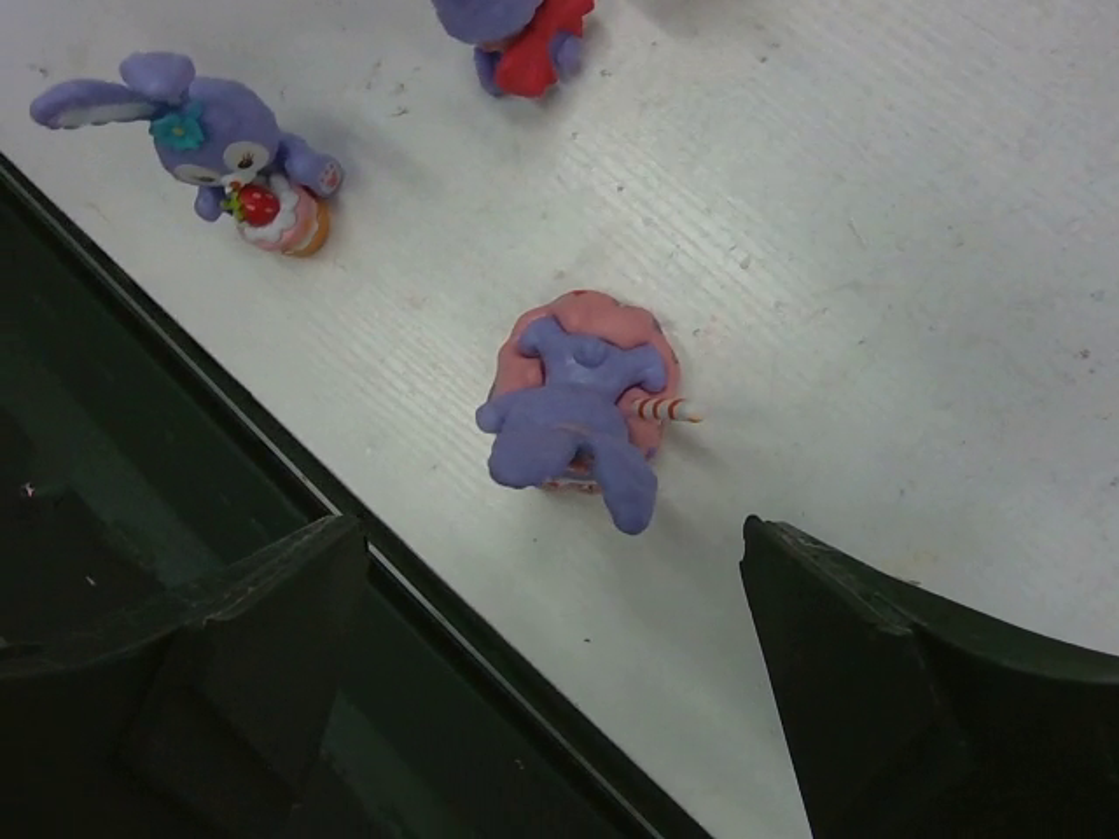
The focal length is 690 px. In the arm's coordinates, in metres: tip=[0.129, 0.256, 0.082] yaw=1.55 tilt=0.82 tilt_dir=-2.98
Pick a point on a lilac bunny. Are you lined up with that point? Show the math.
Lilac bunny: at (219, 138)
Where the gripper would land if lowered vertically: (592, 457)
Gap right in the image: about -0.103 m
Gap up in the image: about 0.095 m
Image right, in the arm's axes = (cos(yaw), sin(yaw)) = (cos(1.55), sin(1.55)) = (0.021, 1.000)
Image up, in the arm's axes = (-sin(yaw), cos(yaw)) = (-1.000, 0.021)
Move = gap right * image right + gap up * image up = -0.103 * (0.021, 1.000) + 0.095 * (-1.000, 0.021) = (-0.097, -0.101) m
New position = tip + move = (0.129, 0.256) + (-0.097, -0.101) = (0.032, 0.155) m
Distance to move = sqrt((-0.097)^2 + (-0.101)^2) = 0.140 m
Lined up (within 0.02 m)? 0.140 >= 0.02, so no
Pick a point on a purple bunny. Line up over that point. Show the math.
Purple bunny: at (581, 367)
Where the gripper would land if lowered vertically: (592, 457)
Gap right in the image: about 0.000 m
Gap up in the image: about 0.030 m
Image right, in the arm's axes = (cos(yaw), sin(yaw)) = (cos(1.55), sin(1.55)) = (0.021, 1.000)
Image up, in the arm's axes = (-sin(yaw), cos(yaw)) = (-1.000, 0.021)
Move = gap right * image right + gap up * image up = 0.000 * (0.021, 1.000) + 0.030 * (-1.000, 0.021) = (-0.030, 0.001) m
New position = tip + move = (0.129, 0.256) + (-0.030, 0.001) = (0.099, 0.257) m
Distance to move = sqrt((-0.030)^2 + 0.001^2) = 0.030 m
Lined up already (within 0.02 m)? 0.030 >= 0.02, so no
